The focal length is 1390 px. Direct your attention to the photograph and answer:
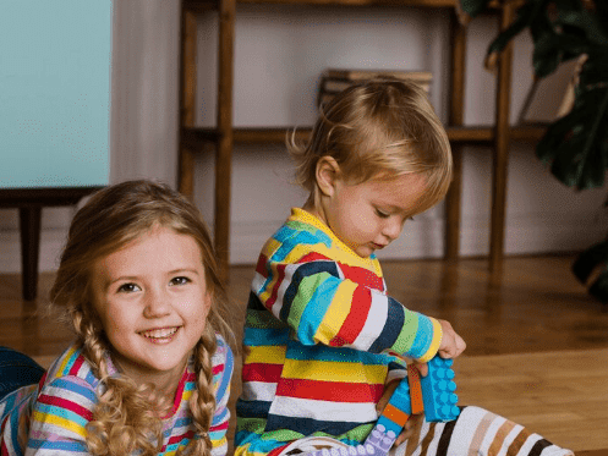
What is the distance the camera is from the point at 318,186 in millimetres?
1742

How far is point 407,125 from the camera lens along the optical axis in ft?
5.58

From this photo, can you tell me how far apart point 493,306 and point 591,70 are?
62 cm

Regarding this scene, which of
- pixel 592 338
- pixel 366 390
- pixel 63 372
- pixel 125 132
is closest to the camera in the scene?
pixel 63 372

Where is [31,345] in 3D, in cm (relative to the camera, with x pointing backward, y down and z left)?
(-277, 24, 55)

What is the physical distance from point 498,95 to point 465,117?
1.06 feet

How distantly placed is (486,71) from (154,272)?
121 inches

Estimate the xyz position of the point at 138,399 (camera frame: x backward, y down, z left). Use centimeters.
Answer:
(-150, 19, 18)

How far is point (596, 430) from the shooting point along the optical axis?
7.42 feet

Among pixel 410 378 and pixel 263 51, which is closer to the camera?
pixel 410 378

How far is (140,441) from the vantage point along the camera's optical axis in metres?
1.50

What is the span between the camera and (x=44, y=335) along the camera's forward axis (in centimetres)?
289

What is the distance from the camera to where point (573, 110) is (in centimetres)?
343

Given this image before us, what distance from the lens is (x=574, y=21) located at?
345cm

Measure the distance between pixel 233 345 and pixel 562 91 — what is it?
10.1 ft

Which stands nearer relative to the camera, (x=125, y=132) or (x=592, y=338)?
(x=592, y=338)

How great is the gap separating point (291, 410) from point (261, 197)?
8.34 ft

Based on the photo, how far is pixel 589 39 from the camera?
3.45 m

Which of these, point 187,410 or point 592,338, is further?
point 592,338

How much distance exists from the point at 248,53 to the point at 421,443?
2.48 m

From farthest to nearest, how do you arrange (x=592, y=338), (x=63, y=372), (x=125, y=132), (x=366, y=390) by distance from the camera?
1. (x=125, y=132)
2. (x=592, y=338)
3. (x=366, y=390)
4. (x=63, y=372)

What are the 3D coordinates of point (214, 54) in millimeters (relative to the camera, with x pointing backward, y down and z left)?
(-4080, -509, 262)

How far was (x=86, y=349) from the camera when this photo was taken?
1.49 meters
